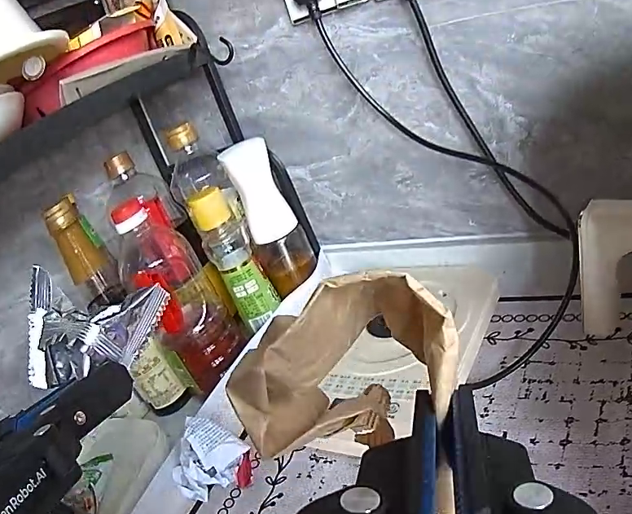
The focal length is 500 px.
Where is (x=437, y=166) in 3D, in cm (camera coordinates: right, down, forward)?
(11.4, -8.7, 46.2)

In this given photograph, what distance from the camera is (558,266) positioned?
42.6 centimetres

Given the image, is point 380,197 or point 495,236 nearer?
point 495,236

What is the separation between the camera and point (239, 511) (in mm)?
370

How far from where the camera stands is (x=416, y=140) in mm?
436

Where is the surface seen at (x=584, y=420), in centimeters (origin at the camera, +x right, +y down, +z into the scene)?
(18.6, 11.8, 30.4)

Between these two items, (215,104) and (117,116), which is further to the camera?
(117,116)

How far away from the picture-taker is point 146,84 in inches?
17.50

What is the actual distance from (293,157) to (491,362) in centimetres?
30.5

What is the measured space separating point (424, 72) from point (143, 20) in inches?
11.30

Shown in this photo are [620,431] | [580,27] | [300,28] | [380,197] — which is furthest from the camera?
[380,197]

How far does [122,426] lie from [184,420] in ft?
0.25

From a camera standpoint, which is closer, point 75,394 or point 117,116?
point 75,394

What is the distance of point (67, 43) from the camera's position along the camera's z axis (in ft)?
1.20

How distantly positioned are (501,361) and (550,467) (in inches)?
4.77

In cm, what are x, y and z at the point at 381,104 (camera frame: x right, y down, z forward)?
(5.8, -14.4, 45.6)

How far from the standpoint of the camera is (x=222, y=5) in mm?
484

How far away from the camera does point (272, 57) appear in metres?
0.49

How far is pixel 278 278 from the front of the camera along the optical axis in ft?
1.78

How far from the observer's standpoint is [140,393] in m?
0.52

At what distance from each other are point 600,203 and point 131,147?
1.832 ft

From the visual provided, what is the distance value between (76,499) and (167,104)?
45.9 centimetres

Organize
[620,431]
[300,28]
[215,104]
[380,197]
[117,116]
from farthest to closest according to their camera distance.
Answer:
[117,116] → [215,104] → [380,197] → [300,28] → [620,431]
